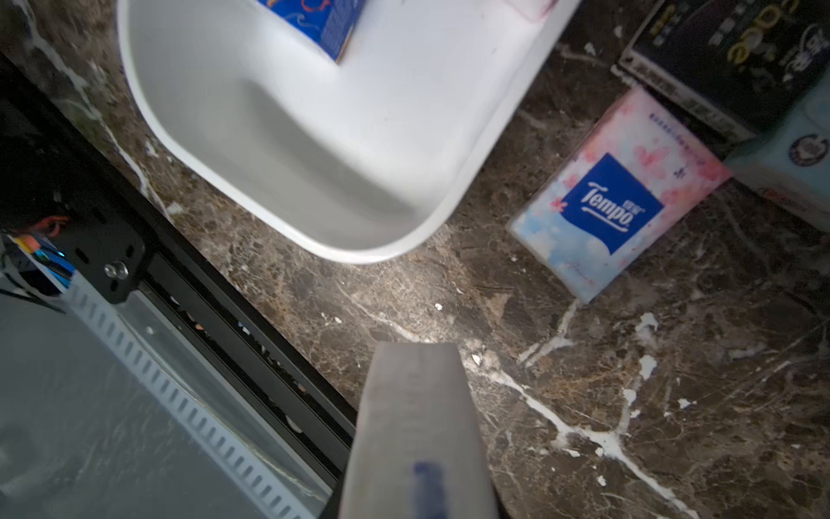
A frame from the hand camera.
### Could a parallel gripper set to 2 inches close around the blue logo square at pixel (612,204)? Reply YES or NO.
YES.

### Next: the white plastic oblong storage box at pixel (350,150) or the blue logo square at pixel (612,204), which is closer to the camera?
blue logo square

